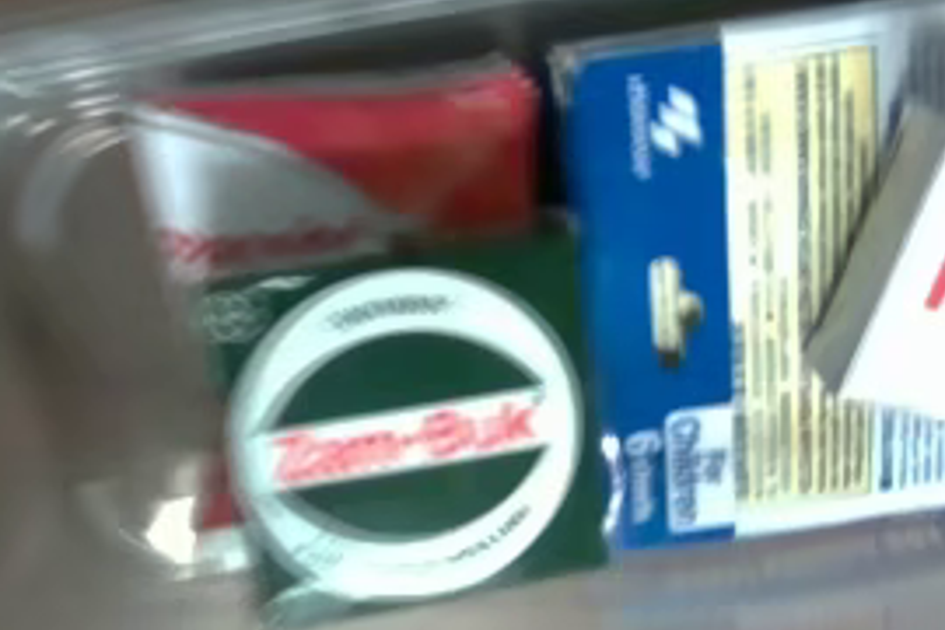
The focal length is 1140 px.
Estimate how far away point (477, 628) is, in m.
0.273
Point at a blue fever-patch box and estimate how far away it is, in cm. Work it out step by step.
Position in the image: (642, 89)
Opposite edges: (637, 48), (656, 545)
Apparent size = √((656 - 637)² + (545 - 48)²) = 497 px
Physical size ≈ 9.5 cm
Depth = focal length × physical size / apparent size = 1140 × 9.5 / 497 = 21.8 cm
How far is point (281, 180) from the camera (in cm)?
20.0
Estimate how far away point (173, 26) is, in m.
0.232
